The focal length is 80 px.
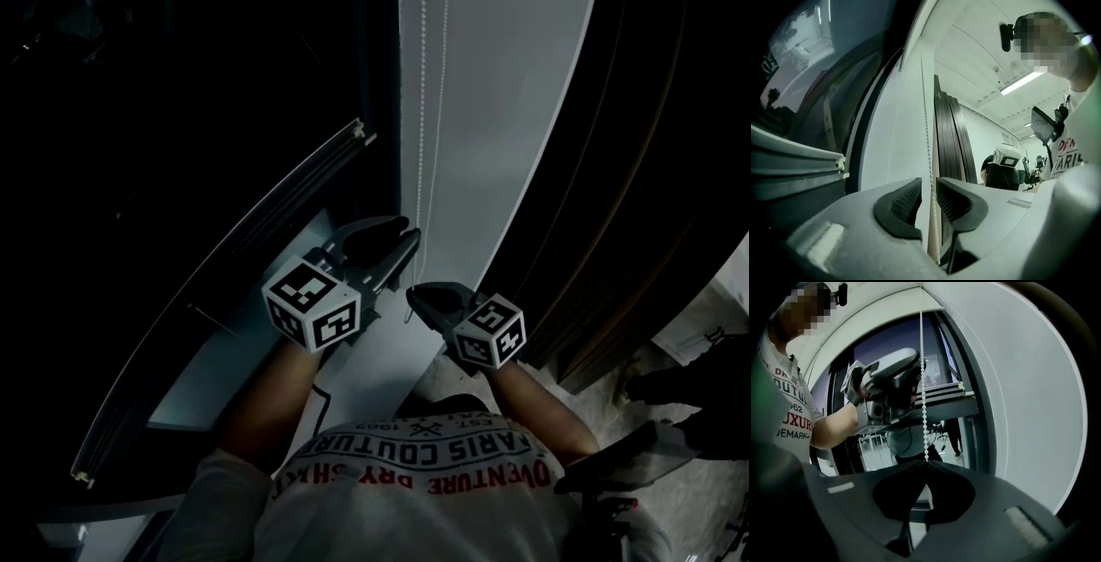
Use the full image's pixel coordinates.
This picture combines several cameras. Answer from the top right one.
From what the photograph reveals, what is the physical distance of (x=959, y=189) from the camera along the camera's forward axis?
0.209 ft

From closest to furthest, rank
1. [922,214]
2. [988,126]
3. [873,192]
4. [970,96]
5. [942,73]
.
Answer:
[873,192], [922,214], [942,73], [970,96], [988,126]

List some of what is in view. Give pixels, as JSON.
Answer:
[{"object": "white end cap", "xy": [840, 164]}, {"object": "chain", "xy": [929, 157]}]

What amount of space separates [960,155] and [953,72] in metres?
1.748

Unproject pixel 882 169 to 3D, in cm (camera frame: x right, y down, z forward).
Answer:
(-14.3, 10.0, 24.2)

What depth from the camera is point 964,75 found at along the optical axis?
1418 mm

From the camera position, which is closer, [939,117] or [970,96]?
[939,117]

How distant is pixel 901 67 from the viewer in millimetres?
387

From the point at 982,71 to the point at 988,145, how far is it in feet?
6.625

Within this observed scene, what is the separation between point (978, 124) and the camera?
225.5cm

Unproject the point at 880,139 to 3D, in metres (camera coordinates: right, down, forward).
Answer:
(-0.159, 0.004, 0.263)

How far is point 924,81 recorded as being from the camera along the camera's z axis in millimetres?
419

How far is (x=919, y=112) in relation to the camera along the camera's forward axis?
35.0cm

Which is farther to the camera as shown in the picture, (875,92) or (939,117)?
(939,117)

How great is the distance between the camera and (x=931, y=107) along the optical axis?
384mm

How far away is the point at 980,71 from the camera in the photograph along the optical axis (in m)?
1.230

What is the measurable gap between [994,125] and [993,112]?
1.985 feet

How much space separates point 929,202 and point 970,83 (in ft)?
7.403
